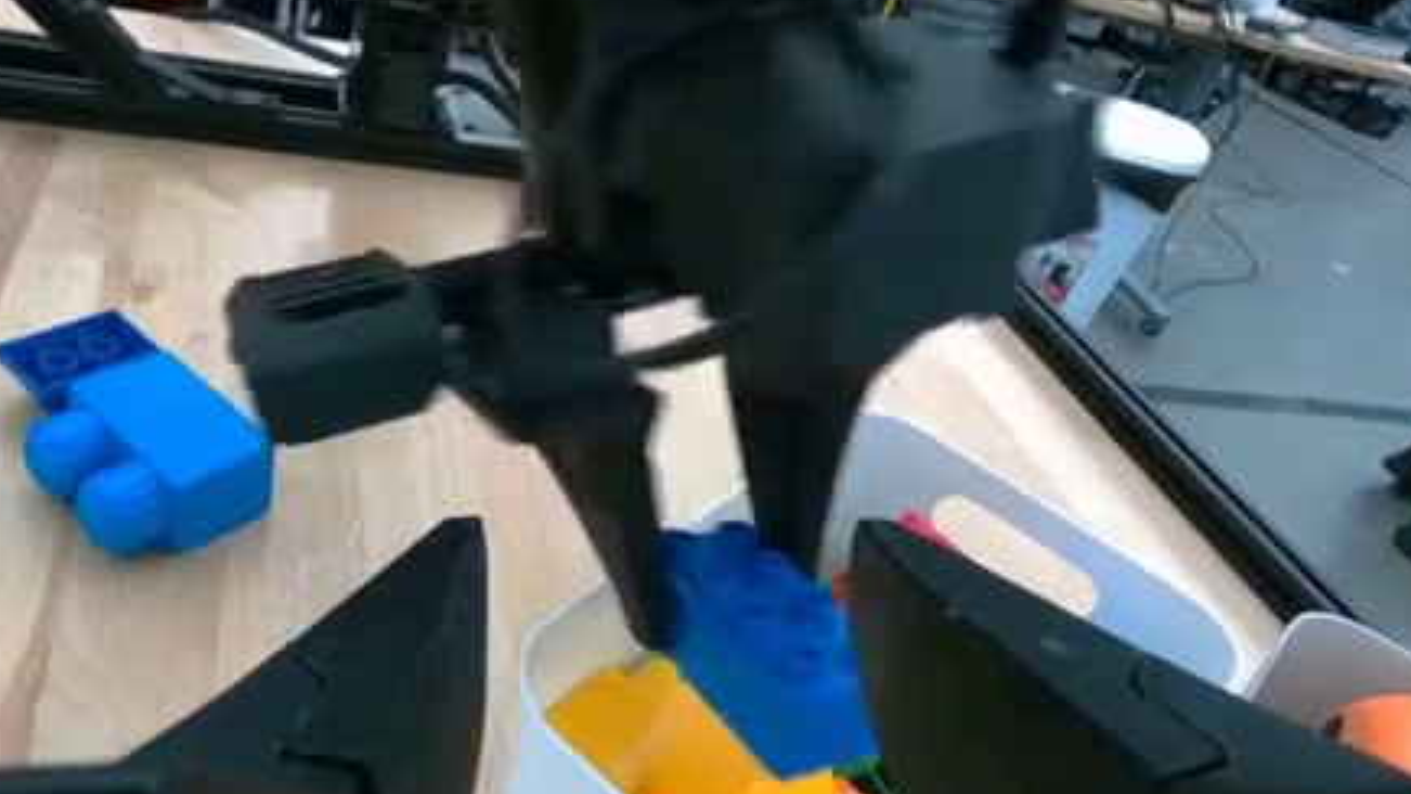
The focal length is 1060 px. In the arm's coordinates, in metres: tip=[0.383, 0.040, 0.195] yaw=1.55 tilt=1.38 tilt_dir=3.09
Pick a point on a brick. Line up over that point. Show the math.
Brick: at (752, 645)
Where the gripper would land: below the image
Offset right in the image ≈ 0.040 m
Offset up in the image ≈ 0.074 m
Image right, in the arm's axes = (cos(yaw), sin(yaw)) = (cos(1.55), sin(1.55)) = (0.021, 1.000)
Image up, in the arm's axes = (-sin(yaw), cos(yaw)) = (-1.000, 0.021)
Move = offset right × image right + offset up × image up = 0.040 × (0.021, 1.000) + 0.074 × (-1.000, 0.021) = (-0.073, 0.042) m
Goal = tip + move = (0.383, 0.040) + (-0.073, 0.042) = (0.310, 0.082) m
Length of the move = √((-0.073)² + 0.042²) = 0.084 m
Lined up before the move (within 0.02 m)? 0.084 ≥ 0.02, so no
